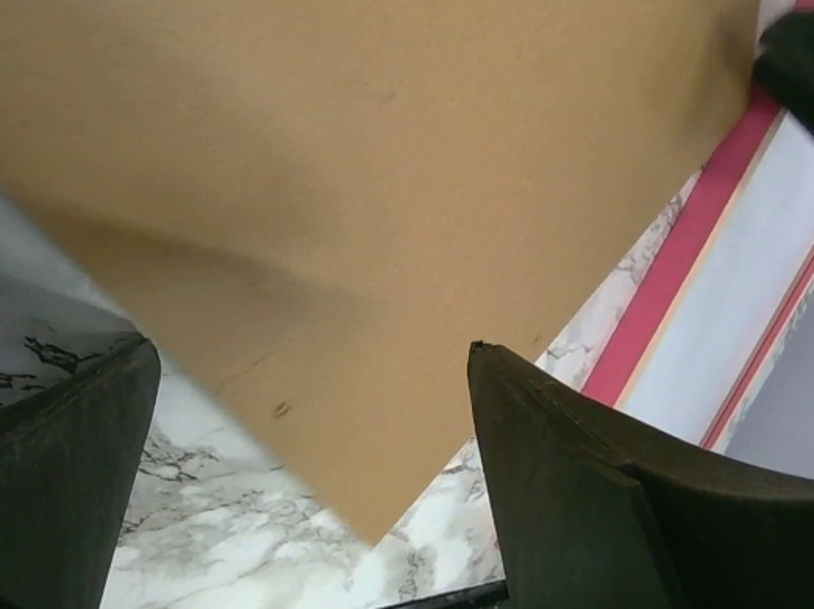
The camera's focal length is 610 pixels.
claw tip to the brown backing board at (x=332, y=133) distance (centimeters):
6.0
